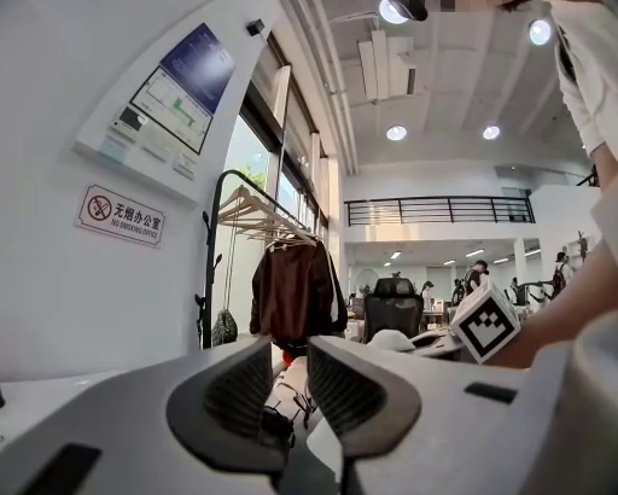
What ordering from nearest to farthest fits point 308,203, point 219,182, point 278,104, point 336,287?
point 219,182 < point 336,287 < point 278,104 < point 308,203

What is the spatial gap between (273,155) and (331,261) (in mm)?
1373

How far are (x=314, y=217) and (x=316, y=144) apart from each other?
1.870 meters

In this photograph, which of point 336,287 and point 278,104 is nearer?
point 336,287

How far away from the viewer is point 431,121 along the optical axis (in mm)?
4125

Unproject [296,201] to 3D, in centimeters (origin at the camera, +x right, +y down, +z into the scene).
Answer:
(-17.1, -65.1, 248.5)

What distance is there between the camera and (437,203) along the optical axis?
4842 millimetres

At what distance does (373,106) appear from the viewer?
391.9cm

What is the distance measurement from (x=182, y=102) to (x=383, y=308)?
1.882m

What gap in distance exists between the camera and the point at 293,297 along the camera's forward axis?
1128mm

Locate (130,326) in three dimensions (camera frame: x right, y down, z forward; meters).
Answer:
(-0.484, 0.222, 0.340)

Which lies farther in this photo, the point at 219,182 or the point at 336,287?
the point at 336,287

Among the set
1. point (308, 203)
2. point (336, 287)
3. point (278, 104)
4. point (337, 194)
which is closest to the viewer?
point (336, 287)

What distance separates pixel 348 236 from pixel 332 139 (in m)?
2.727

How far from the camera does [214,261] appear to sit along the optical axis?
0.588 m

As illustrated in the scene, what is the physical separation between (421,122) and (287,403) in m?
6.501

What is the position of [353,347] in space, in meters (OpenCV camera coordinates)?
(0.026, 0.056, 0.094)

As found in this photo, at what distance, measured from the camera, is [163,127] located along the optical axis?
39.9 centimetres

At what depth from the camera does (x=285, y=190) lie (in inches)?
84.50

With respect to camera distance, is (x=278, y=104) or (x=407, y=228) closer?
(x=278, y=104)

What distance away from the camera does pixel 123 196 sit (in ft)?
1.125

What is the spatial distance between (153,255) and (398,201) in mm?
5891

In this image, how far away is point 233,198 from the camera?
75.8 centimetres
